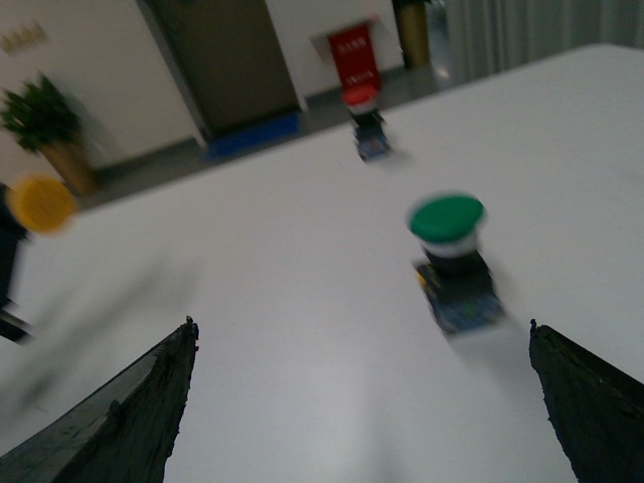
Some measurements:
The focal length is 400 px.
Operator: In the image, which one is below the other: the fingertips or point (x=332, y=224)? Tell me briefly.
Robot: The fingertips appear below point (x=332, y=224) in the image.
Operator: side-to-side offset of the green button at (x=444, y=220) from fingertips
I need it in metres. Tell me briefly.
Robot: 0.052 m to the right, approximately.
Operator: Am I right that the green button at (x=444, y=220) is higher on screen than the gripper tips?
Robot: Yes.
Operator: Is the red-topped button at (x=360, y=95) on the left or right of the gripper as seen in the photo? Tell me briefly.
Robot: Right, no doubt.
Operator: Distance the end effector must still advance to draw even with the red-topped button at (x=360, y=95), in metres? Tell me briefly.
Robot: Approx. 0.393 m.
